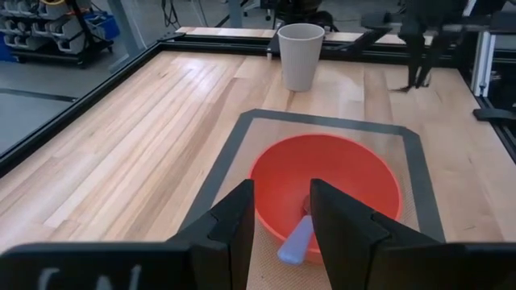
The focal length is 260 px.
To nudge the white cup with the gripper, which way should the gripper head, left or right, from the camera's view? right
Should a stitched panorama frame go on the right or left edge to reveal more space on the side of the gripper opposite the white cup? left
